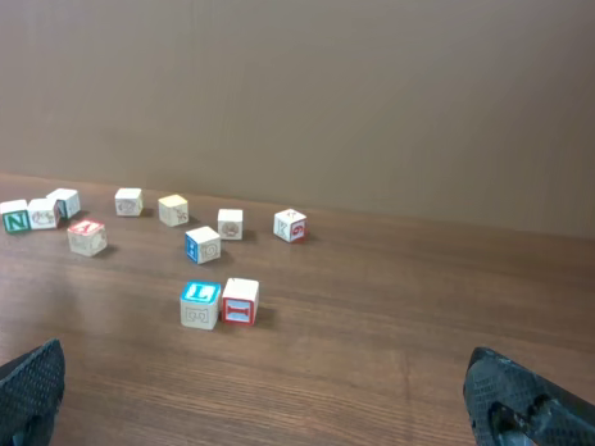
Prompt: Picture a shutter sliding down over the image from the top. Which gets covered first: the blue-lettered cube located at [201, 236] or the red-faced cube located at [239, 305]?
Response: the blue-lettered cube

Prompt: Would the blue-lettered cube located at [201, 236] be right of centre in a horizontally flipped copy of this image?
Response: yes

Prompt: Hooking the blue-lettered cube located at [201, 236] and towing it rightward across the picture would take it which way, away from the centre or toward the centre?
Response: toward the centre

